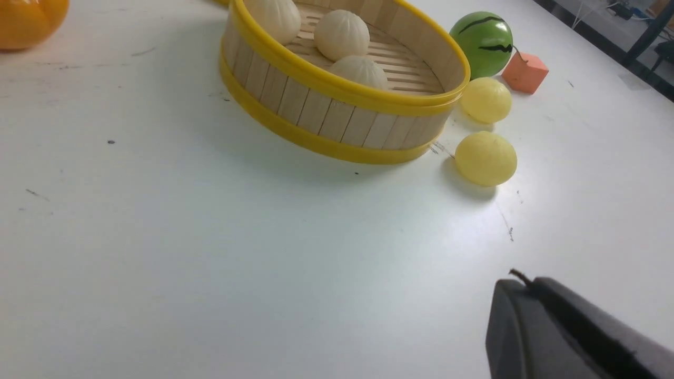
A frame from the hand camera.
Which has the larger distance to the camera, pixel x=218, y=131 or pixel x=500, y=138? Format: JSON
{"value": "pixel x=500, y=138"}
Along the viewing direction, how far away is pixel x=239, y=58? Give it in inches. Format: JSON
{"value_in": 14.7}
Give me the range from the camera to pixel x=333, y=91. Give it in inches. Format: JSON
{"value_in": 13.6}
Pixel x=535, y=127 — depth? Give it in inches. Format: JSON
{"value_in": 22.1}
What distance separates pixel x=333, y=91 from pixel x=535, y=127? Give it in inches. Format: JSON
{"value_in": 12.6}
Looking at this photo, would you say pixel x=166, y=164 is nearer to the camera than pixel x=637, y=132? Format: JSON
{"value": true}
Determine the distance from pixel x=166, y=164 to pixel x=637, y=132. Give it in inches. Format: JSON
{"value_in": 25.1}
